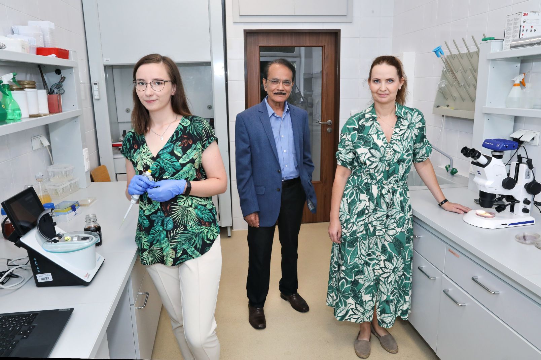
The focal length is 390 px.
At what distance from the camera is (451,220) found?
1935 millimetres

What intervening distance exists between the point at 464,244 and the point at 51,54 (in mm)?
2318

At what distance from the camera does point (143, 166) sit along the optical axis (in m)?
1.58

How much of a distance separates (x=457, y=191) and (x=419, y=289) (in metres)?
0.69

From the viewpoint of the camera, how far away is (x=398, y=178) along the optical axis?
1.94m

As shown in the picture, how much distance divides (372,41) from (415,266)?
253cm

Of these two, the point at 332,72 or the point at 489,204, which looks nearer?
the point at 489,204

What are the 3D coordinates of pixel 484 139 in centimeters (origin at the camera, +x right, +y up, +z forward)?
(121, 23, 223)

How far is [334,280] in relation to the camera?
2176 millimetres

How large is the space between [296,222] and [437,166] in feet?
4.46

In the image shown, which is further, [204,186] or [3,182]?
[3,182]

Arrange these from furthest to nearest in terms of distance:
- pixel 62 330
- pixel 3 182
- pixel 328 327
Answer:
1. pixel 328 327
2. pixel 3 182
3. pixel 62 330

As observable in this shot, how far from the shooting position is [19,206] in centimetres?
141

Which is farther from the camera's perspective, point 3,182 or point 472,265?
point 3,182

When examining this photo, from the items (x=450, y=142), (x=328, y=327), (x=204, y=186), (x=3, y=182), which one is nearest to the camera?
(x=204, y=186)

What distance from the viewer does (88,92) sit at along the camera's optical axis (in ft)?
11.1

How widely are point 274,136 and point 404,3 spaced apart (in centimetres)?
227

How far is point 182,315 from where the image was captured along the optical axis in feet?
5.75

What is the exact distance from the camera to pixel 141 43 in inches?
135

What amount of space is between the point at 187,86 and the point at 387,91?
7.97 ft

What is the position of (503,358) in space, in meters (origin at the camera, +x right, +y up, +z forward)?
(0.89, -0.68, 1.51)

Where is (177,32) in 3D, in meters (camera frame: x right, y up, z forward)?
(-0.81, 1.29, 3.43)

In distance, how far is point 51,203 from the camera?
1985mm
